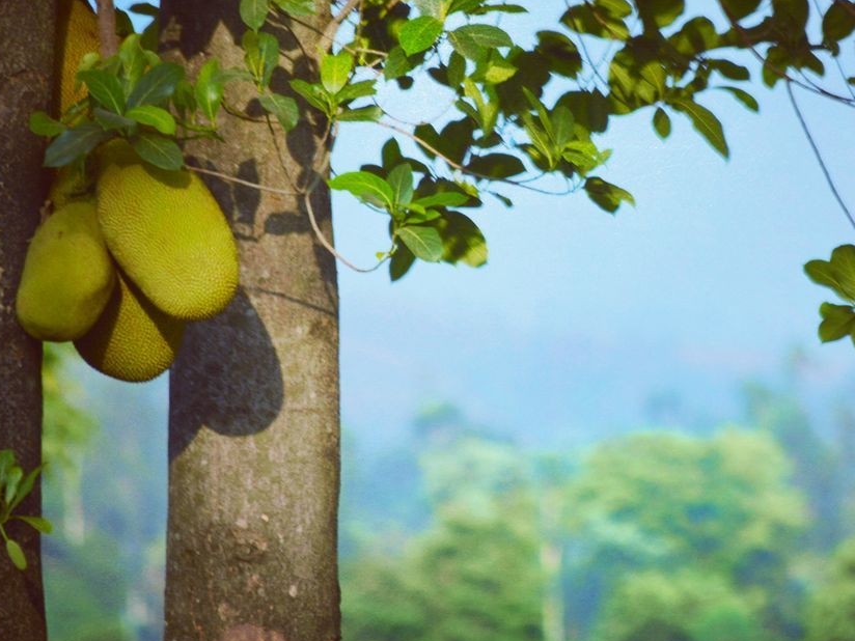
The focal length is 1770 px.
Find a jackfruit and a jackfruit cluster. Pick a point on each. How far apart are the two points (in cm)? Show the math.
Jackfruit: at (166, 233), depth ≈ 299.3 cm
Jackfruit cluster: at (122, 248), depth ≈ 300.9 cm
Gap in the image plane ≈ 8.1 cm
Depth gap = 300.9 − 299.3 = 1.6 cm
Distance = √(gap in the image plane² + depth gap²) = √(8.1² + 1.6²) = 8.3 cm
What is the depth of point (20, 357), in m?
2.988
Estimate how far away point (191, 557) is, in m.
3.290
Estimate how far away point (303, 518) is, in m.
3.292
